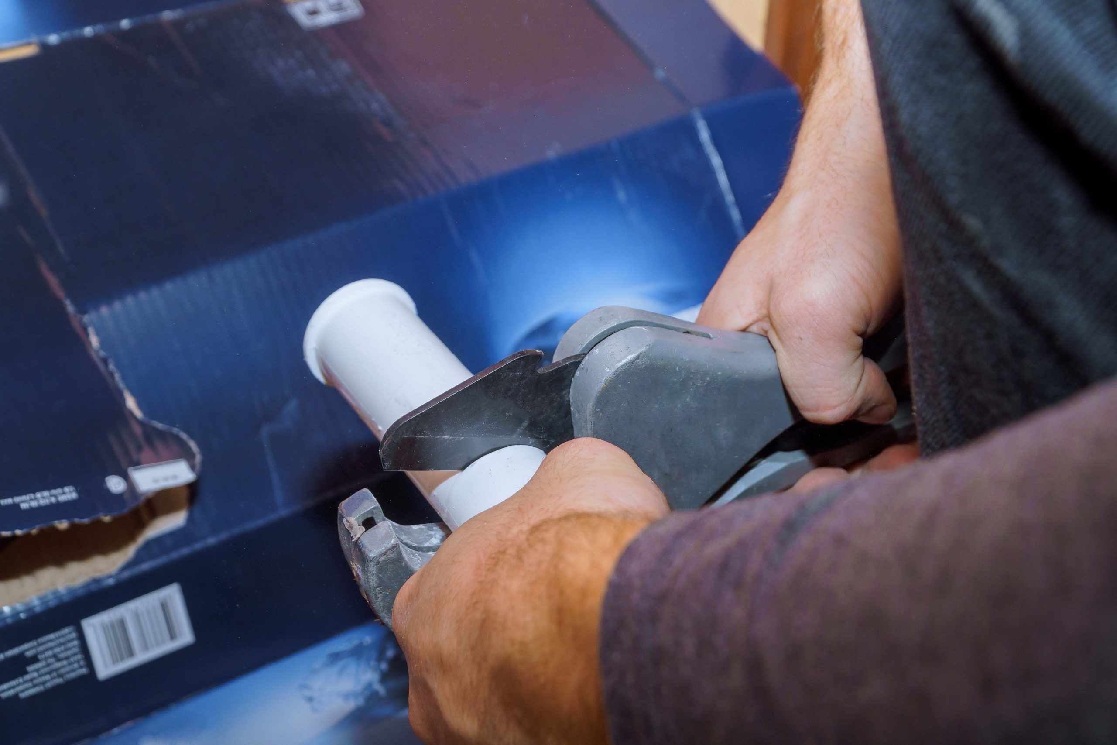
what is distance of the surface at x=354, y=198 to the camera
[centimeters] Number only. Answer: 48.5
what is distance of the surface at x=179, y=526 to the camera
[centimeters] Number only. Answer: 45.9
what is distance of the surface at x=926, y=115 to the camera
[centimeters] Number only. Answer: 29.4
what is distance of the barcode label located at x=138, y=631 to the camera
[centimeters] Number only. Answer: 46.1
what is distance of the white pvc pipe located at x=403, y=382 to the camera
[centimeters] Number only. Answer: 39.3
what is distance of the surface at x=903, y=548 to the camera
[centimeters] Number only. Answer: 22.3
